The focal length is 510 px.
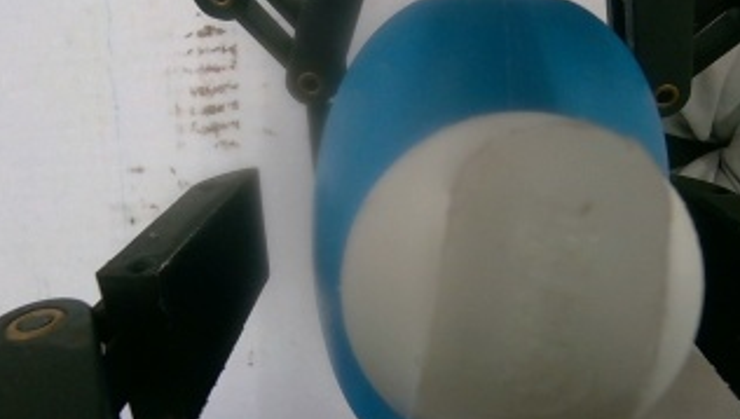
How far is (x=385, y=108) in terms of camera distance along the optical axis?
56mm

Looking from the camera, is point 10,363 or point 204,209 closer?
point 10,363

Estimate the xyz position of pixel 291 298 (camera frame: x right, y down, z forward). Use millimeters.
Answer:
(-47, 54, 316)

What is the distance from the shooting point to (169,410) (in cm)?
9.2

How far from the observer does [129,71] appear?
1.007 ft

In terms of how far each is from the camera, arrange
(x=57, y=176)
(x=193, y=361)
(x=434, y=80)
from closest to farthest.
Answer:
1. (x=434, y=80)
2. (x=193, y=361)
3. (x=57, y=176)

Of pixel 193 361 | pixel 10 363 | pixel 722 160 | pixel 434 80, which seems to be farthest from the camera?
pixel 722 160

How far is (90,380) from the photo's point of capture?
2.73 inches

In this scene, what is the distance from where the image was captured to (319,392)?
0.32m

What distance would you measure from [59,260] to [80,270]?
0.01 metres

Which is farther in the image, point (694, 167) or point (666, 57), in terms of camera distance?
point (694, 167)

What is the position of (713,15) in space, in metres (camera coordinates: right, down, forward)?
(0.056, -0.032, 0.077)

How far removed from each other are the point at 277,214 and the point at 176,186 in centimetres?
6.4

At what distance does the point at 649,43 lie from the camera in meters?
0.07

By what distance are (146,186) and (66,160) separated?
53 millimetres

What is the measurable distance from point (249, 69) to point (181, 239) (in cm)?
22.6

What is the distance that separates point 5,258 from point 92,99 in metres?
0.12

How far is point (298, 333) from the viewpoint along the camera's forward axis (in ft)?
1.05

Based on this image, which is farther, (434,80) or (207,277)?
(207,277)

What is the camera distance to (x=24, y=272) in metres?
0.34

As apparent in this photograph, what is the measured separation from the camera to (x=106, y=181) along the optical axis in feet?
1.05

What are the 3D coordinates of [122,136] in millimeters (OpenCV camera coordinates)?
(-148, -44, 314)

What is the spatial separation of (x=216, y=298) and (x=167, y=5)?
254 mm
